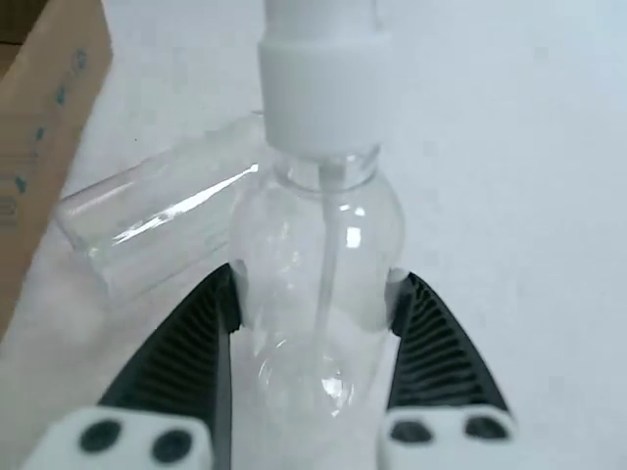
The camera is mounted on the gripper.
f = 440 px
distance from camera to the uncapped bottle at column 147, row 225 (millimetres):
196
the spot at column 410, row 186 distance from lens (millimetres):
230
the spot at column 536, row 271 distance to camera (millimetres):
213
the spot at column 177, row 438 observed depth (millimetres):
75
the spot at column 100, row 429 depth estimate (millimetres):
73
